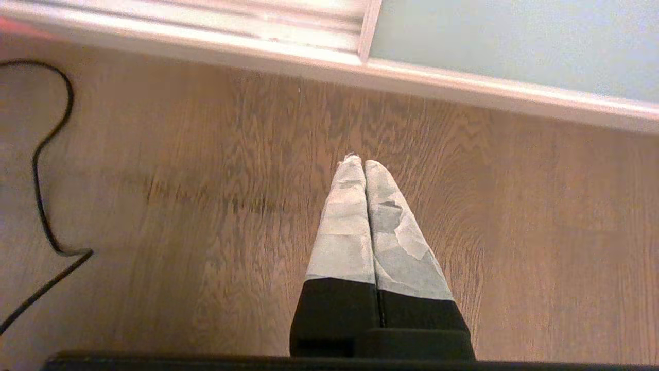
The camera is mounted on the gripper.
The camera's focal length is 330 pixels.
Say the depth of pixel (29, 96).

Approx. 0.663 metres

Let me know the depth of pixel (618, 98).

Approx. 0.613 metres

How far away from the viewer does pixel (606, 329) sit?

Approx. 0.636 metres

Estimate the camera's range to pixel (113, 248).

Approx. 0.629 metres

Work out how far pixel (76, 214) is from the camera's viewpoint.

Approx. 0.635 metres

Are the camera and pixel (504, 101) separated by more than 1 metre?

No

